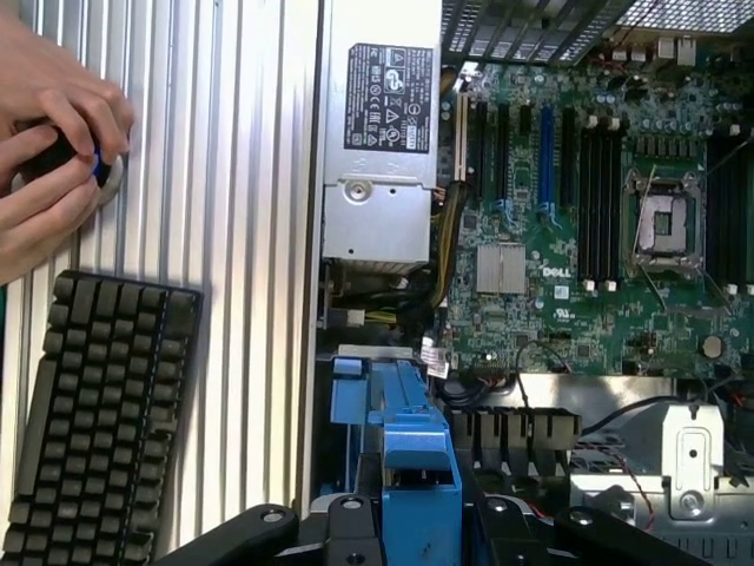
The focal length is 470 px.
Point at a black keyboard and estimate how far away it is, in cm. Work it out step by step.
Position in the image: (119, 339)
Edges: (30, 415), (173, 443)
Size in the image = sqrt((173 - 30)^2 + (443 - 415)^2) = 146 px
Actual size ≈ 11.8 cm
Depth = focal length * actual size / size in the image = 470 * 11.8 / 146 = 38.0 cm
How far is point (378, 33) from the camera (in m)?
0.272
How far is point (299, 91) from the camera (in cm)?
43.5
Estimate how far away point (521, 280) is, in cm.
40.7
